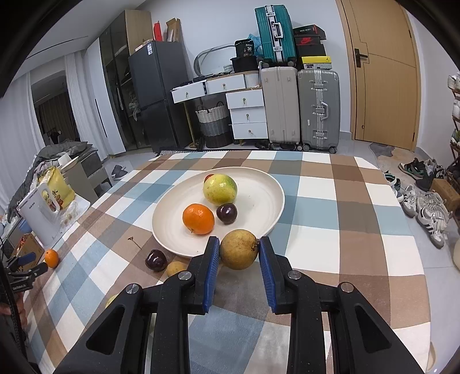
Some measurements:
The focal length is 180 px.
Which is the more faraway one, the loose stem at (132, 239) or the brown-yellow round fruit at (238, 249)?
the loose stem

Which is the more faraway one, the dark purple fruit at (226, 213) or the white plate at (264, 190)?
the white plate

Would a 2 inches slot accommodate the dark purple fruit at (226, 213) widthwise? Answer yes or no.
yes

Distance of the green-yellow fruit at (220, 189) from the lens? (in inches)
10.3 inches

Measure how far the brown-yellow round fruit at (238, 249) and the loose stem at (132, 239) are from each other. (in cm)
23.3 centimeters

